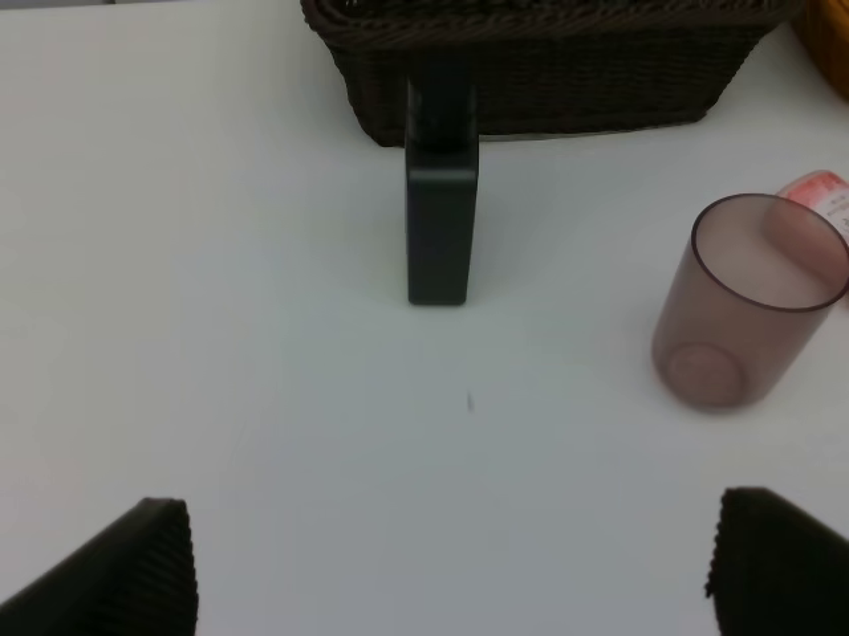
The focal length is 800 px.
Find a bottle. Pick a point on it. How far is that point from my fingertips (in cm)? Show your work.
Where the fingertips would meet: at (454, 519), depth ≈ 12.4 cm
Bottle: at (441, 212), depth ≈ 38.1 cm
Forward = object depth - fingertip depth = 38.1 - 12.4 = 25.7 cm
Right of the fingertips ≈ 0.1 cm
Down from the fingertips ≈ -8.3 cm
Distance = sqrt(forward^2 + right^2 + down^2) = sqrt(25.7^2 + 0.1^2 + (-8.3)^2) = 27.0 cm
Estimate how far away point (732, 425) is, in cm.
40.9
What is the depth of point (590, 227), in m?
0.489
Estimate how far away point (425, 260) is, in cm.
41.2
